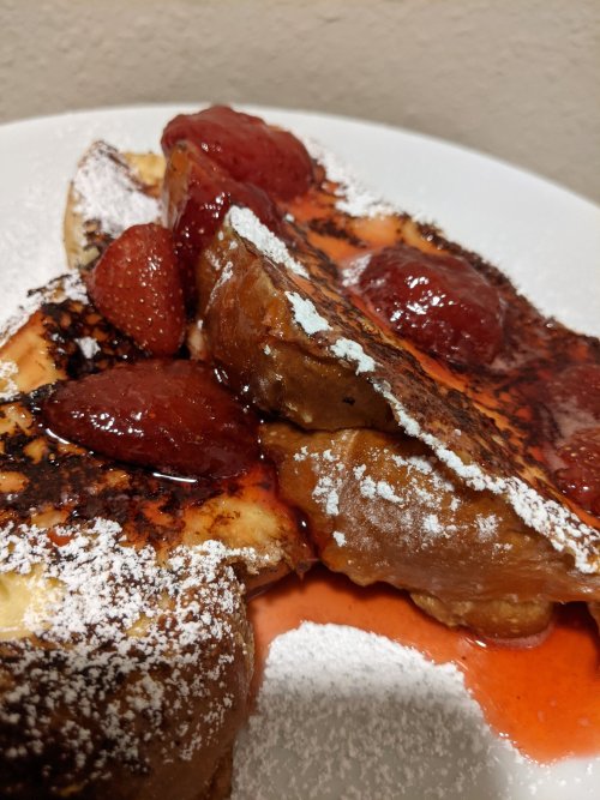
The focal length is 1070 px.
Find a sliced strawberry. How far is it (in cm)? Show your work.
Location: (157, 419)
Edges: (47, 400), (256, 438)
Size in pixels = sqrt((256 - 47)^2 + (438 - 400)^2) = 212 px
Physical size ≈ 3.3 cm
Depth = focal length * physical size / size in pixels = 1070 * 3.3 / 212 = 16.7 cm
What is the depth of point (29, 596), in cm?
15.1
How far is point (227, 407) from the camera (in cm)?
17.2
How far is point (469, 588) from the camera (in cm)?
17.2
